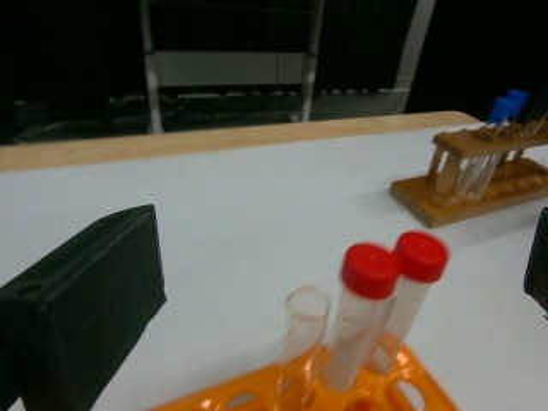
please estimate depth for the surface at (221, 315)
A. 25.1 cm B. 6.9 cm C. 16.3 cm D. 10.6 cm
A. 25.1 cm
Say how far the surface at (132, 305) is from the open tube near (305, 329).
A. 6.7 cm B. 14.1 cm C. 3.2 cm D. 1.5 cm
A. 6.7 cm
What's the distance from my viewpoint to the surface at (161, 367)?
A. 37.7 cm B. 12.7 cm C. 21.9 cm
C. 21.9 cm
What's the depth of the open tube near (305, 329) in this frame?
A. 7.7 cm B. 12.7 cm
B. 12.7 cm
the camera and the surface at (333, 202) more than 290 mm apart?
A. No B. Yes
B. Yes
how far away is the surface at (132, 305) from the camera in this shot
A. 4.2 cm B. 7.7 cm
B. 7.7 cm
